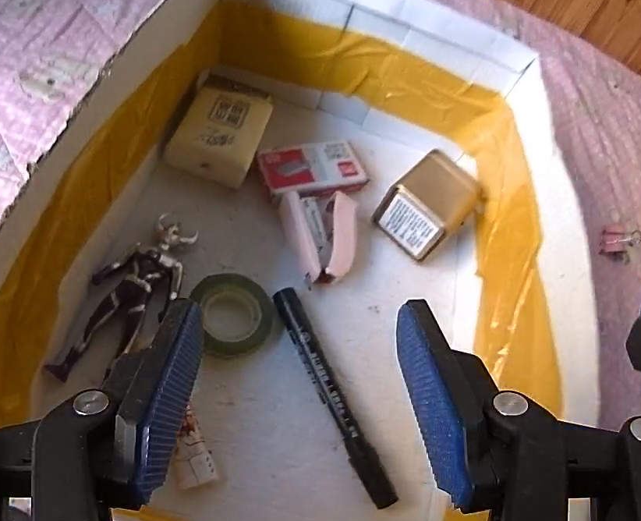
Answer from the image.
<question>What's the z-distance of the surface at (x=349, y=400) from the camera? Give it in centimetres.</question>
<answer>I'd say 26.4 centimetres.</answer>
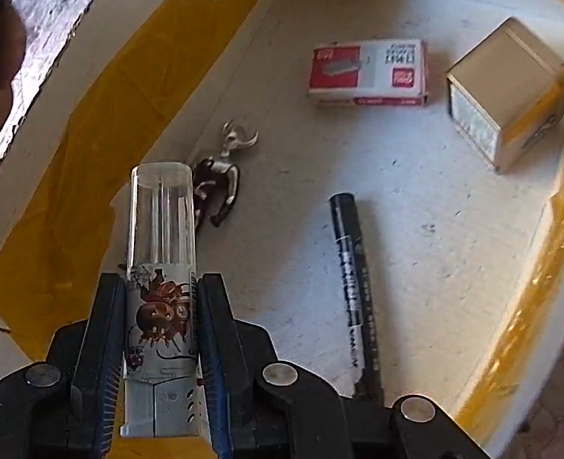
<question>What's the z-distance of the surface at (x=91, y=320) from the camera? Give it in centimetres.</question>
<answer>I'd say 9.6 centimetres.</answer>
